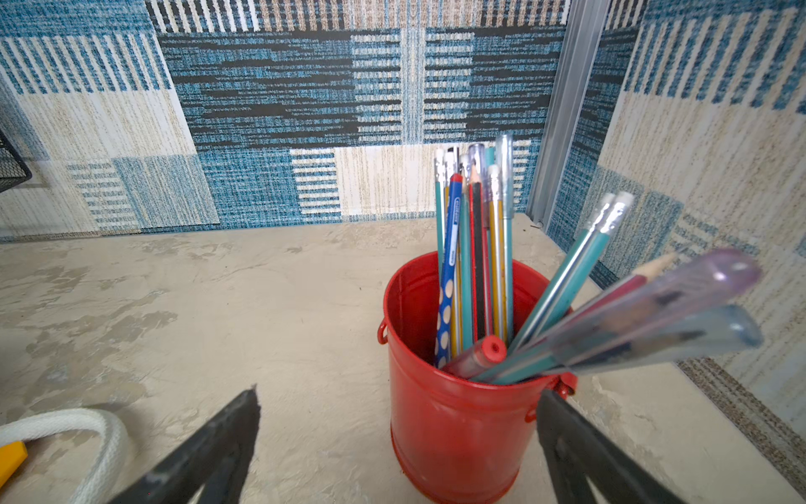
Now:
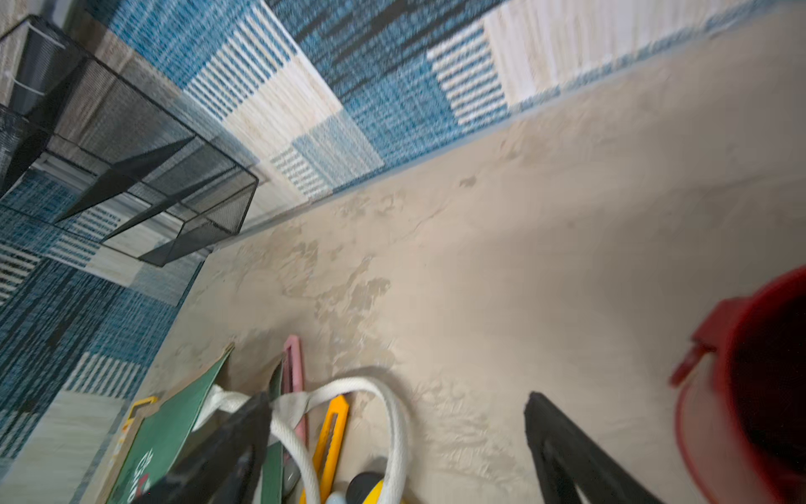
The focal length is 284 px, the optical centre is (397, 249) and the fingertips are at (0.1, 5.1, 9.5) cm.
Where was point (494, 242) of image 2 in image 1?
[300, 292]
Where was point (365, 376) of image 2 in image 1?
[90, 409]
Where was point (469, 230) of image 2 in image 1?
[283, 281]
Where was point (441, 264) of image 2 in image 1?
[246, 305]
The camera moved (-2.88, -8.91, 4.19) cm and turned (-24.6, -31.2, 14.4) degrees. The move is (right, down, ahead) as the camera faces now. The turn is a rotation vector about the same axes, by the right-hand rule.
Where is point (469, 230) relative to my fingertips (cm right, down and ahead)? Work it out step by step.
Same point in image 1: (283, 281)
Lens distortion: small
Without the rotation = (283, 281) rotated by (24.6, 31.2, -14.4) degrees = (439, 163)
Shift in y = 163 − 230 = -67 px
Pixels from centre = 163 − 249 = -86 px
Depth = (focal length × move down − pixels from centre × move ahead) / shift = (284 × (-8.91) − (-86) × 4.19) / (-67) = (-2530.44 − (-360.34)) / (-67) = -2170.1 / (-67) = 32.4 cm
Right of the camera ≈ 8.1 cm
Down from the camera ≈ -2.0 cm
From the fingertips = (right, down, depth) − fingertips = (8.1, -2.0, 32.4) − (0.1, 5.1, 9.5) = (8.0, -7.1, 22.9) cm
Between the fingers? no
